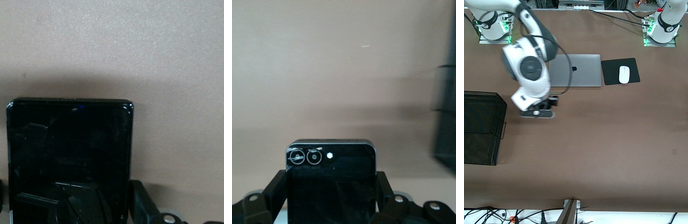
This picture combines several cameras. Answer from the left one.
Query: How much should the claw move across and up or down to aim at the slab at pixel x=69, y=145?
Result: right: 0.5 cm; up: 4.1 cm
